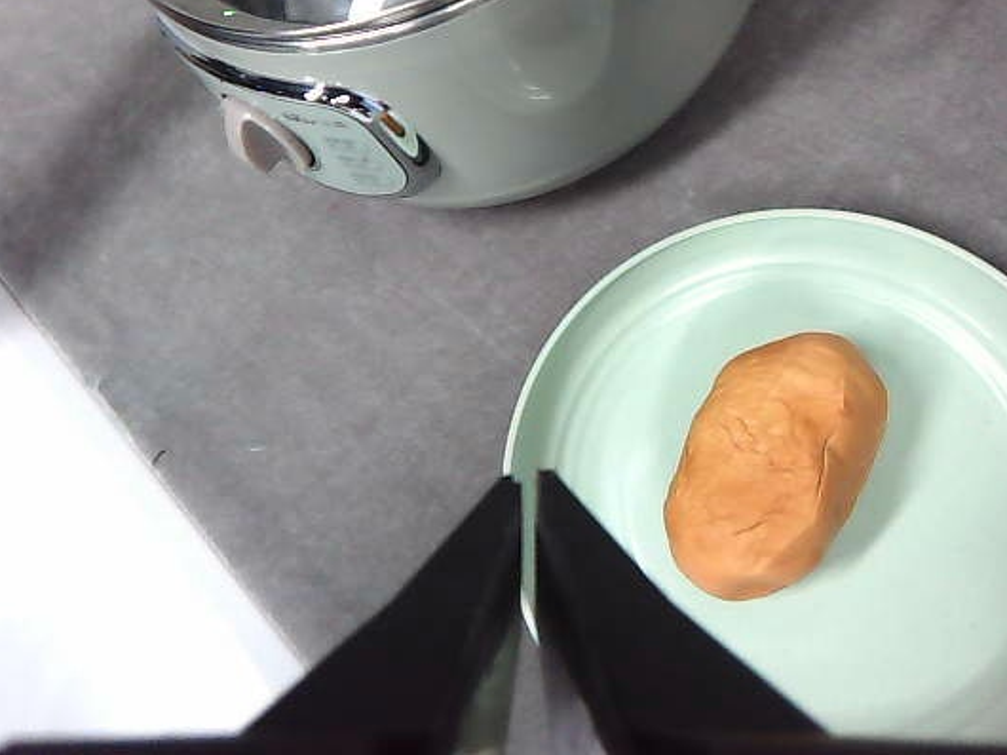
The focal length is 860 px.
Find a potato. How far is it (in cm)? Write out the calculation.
Location: (776, 463)
Edges: (709, 592), (837, 336)
Apparent span = sqrt((837 - 709)^2 + (592 - 336)^2) = 286 px
True span: about 9.1 cm
Depth = focal length * true span / apparent span = 860 * 9.1 / 286 = 27.4 cm
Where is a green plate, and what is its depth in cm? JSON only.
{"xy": [1004, 605], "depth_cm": 27.2}
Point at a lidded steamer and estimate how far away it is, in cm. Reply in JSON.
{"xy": [474, 92], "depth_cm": 28.7}
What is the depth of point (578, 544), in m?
0.10
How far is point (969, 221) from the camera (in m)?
0.32
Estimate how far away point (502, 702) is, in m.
0.10
